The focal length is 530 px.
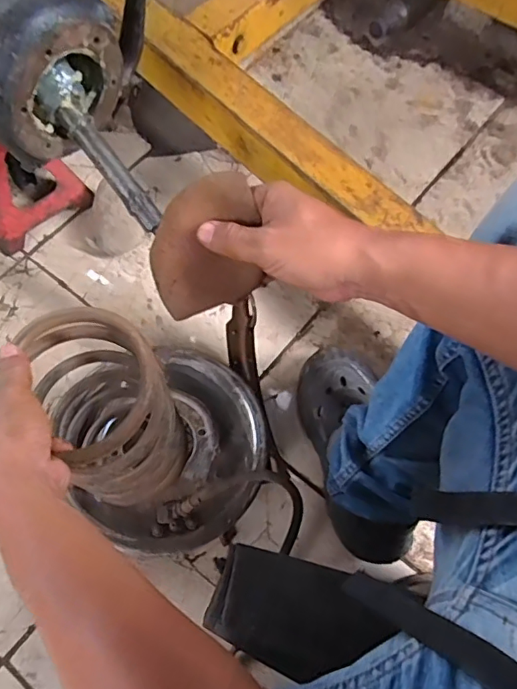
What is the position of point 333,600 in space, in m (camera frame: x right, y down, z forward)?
(0.071, 0.248, 0.497)

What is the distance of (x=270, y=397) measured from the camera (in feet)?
2.483

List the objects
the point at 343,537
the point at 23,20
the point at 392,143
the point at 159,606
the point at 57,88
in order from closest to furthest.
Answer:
the point at 159,606, the point at 23,20, the point at 57,88, the point at 343,537, the point at 392,143

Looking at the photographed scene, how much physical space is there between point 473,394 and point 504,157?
73.2 cm

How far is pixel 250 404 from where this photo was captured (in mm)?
700

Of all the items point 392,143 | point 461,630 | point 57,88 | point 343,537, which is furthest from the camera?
point 392,143

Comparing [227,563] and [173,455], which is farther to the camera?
[173,455]

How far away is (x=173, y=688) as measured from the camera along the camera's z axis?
223 mm

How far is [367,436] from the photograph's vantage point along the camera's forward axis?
0.560 m

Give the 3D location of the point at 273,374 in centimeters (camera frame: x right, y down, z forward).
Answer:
(1.9, 4.8, 78.3)

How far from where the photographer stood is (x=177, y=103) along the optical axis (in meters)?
0.845

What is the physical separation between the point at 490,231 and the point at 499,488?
0.631 ft

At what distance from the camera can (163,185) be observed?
0.903m

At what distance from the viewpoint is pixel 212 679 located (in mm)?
235

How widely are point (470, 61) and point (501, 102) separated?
0.360ft

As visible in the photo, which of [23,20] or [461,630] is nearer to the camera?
[461,630]

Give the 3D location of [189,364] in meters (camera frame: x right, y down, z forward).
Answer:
(-0.099, 0.031, 0.727)

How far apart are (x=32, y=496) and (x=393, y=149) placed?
906mm

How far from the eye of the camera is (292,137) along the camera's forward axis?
74.6cm

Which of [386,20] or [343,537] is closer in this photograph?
[343,537]

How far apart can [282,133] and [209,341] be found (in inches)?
11.78

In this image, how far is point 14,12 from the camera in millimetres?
470

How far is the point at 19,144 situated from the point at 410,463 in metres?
0.519
